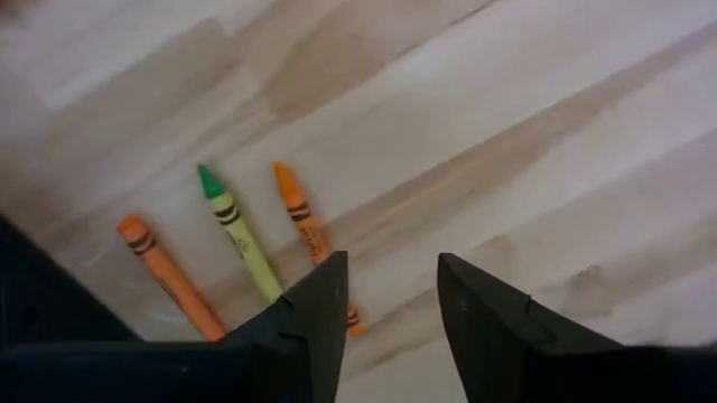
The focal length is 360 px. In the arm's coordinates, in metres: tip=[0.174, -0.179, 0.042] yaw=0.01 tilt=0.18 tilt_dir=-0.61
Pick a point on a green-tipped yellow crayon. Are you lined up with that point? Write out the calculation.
Green-tipped yellow crayon: at (225, 208)
Where the gripper would land: (369, 199)
Error right in the image ≈ -0.058 m
Error up in the image ≈ 0.001 m
Image right, in the arm's axes = (cos(yaw), sin(yaw)) = (cos(0.01), sin(0.01)) = (1.000, 0.010)
Image up, in the arm's axes = (-sin(yaw), cos(yaw)) = (-0.010, 1.000)
Move = error right * image right + error up * image up = -0.058 * (1.000, 0.010) + 0.001 * (-0.010, 1.000) = (-0.058, 0.000) m
Goal = tip + move = (0.174, -0.179) + (-0.058, 0.000) = (0.116, -0.179) m
Distance to move = sqrt((-0.058)^2 + 0.000^2) = 0.058 m
Lined up (within 0.02 m)? 0.058 >= 0.02, so no
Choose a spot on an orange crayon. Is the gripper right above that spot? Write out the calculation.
Orange crayon: at (132, 228)
Where the gripper would land: (369, 199)
Error right in the image ≈ -0.095 m
Error up in the image ≈ -0.006 m
Image right, in the arm's axes = (cos(yaw), sin(yaw)) = (cos(0.01), sin(0.01)) = (1.000, 0.010)
Image up, in the arm's axes = (-sin(yaw), cos(yaw)) = (-0.010, 1.000)
Move = error right * image right + error up * image up = -0.095 * (1.000, 0.010) + (-0.006) * (-0.010, 1.000) = (-0.095, -0.007) m
Goal = tip + move = (0.174, -0.179) + (-0.095, -0.007) = (0.079, -0.186) m
Distance to move = sqrt((-0.095)^2 + (-0.007)^2) = 0.095 m
Lined up (within 0.02 m)? 0.095 >= 0.02, so no
